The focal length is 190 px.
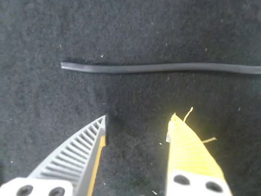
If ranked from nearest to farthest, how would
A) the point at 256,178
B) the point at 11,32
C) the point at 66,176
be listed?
the point at 66,176 < the point at 11,32 < the point at 256,178

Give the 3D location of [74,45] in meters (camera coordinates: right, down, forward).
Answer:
(-0.033, -0.032, 0.119)

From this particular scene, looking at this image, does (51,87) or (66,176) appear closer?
(66,176)

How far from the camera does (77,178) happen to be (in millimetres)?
74

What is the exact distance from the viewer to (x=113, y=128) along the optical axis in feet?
0.43

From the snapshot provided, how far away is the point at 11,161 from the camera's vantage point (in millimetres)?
133

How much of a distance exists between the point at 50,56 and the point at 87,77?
0.03m

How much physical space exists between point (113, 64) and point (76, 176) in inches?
2.83

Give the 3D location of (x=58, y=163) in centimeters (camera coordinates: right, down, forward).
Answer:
(-2.9, 3.0, 8.1)

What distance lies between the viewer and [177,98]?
0.415 feet

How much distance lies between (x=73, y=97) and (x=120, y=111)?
34 millimetres

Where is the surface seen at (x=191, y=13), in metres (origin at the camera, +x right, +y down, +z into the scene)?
(0.041, -0.051, 0.117)

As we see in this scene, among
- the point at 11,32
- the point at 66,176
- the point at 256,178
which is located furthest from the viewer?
the point at 256,178

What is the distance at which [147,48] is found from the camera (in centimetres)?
12.0

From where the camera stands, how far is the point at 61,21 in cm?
11.6

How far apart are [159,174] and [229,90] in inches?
3.04

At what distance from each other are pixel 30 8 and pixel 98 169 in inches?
4.56

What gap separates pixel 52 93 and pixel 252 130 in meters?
0.14

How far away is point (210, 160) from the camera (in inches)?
3.33

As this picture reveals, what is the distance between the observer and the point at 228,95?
0.13 meters

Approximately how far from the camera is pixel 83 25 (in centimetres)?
11.7

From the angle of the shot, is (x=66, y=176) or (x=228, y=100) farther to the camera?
(x=228, y=100)
